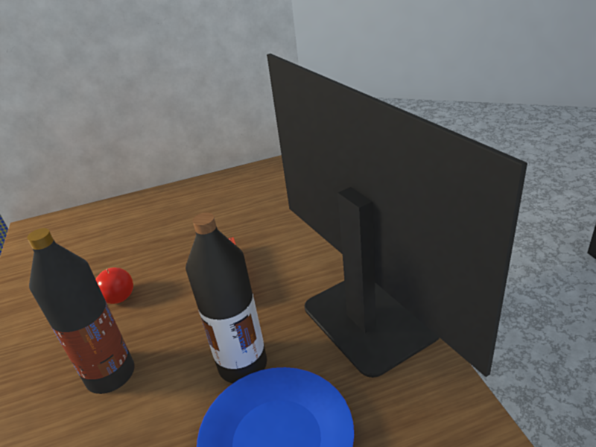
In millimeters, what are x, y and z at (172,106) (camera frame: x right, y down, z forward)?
(-333, -309, 1322)

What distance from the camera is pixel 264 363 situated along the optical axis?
0.85 m

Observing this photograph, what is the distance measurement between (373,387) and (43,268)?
0.54 metres

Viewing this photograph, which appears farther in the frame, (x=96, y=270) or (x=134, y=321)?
(x=96, y=270)

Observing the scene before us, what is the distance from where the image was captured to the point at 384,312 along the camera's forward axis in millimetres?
922

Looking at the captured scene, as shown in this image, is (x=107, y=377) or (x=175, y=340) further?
(x=175, y=340)

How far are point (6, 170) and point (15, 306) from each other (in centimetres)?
40.3

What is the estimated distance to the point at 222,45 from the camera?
1.28 m

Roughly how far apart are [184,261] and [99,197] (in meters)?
0.43

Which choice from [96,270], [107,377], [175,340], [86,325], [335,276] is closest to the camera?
[86,325]

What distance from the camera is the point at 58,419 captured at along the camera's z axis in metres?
0.82

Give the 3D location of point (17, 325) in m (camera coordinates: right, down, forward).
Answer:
(-0.573, 0.209, 1.017)

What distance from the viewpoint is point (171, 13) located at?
120.2cm

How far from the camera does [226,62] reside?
4.274ft

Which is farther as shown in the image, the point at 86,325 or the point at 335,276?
the point at 335,276

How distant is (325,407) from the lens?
0.77 metres

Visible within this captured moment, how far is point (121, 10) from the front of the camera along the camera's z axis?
1166mm

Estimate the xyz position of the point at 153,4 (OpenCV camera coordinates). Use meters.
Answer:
(-0.341, -0.519, 1.179)

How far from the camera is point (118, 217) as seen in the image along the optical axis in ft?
4.30

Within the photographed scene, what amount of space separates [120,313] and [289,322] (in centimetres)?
35.3

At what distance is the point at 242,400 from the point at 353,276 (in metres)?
0.27

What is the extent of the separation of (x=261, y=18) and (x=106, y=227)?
66.8cm

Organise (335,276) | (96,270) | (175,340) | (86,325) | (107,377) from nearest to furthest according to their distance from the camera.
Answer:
1. (86,325)
2. (107,377)
3. (175,340)
4. (335,276)
5. (96,270)
